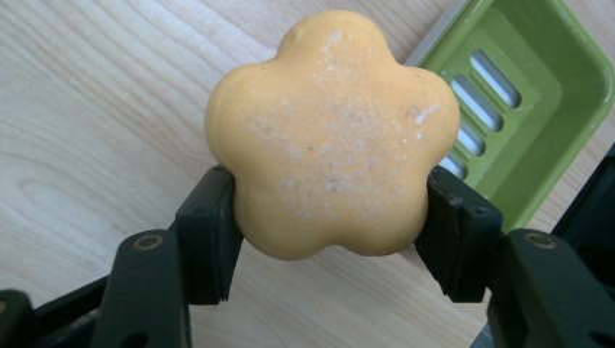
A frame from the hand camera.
What's the range from the camera to the green soap dish located at <540, 93>? Roughly is fine.
Depth: 0.18 m.
Tell me the distance between the flower-shaped orange soap located at <329, 131> and the green soap dish located at <540, 93>. Roughly is fine.
It comes to 0.17 m.
Camera-to-spot at <402, 267> range? Roughly is fine.
About 0.18 m.
How far off is the spot at <119, 31> from the spot at <402, 267>? Roughly is fine.
It comes to 0.19 m.
For this image, determine the depth of the flower-shaped orange soap located at <329, 131>. Roughly is fine.
About 0.07 m from the camera.
Do you think the spot at <533, 55> or the spot at <357, 247> is closer to the camera?
Looks like the spot at <357, 247>.
Tell me how far into the scene the spot at <110, 221> sits, measured from the camera. Roughly is fine.
Close to 0.15 m.
